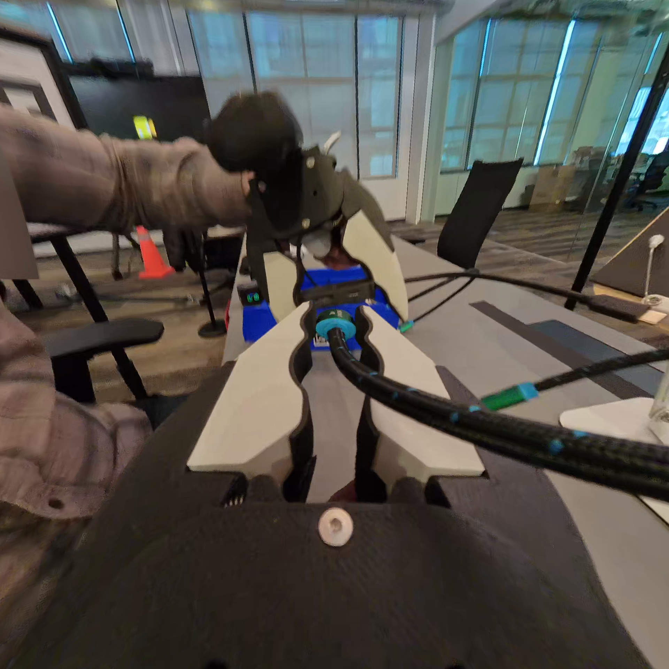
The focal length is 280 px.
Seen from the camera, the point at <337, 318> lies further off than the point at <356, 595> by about 3.5 in.
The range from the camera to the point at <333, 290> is 8.3 in.
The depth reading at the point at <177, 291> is 111.3 in.
